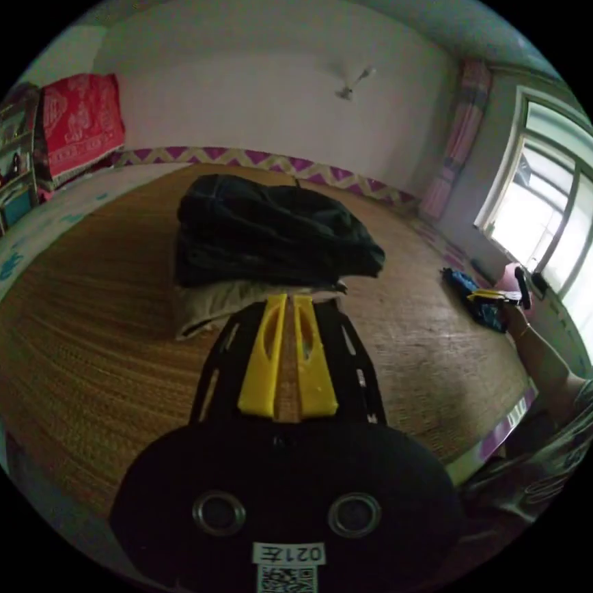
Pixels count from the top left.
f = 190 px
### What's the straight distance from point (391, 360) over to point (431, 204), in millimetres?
about 2137 millimetres

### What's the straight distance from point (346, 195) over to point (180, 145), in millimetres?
about 1733 millimetres

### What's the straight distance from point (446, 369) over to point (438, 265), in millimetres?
about 803 millimetres

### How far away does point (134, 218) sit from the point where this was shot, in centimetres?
about 57 centimetres

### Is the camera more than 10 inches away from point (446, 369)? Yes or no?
yes

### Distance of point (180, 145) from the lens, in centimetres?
about 134 centimetres

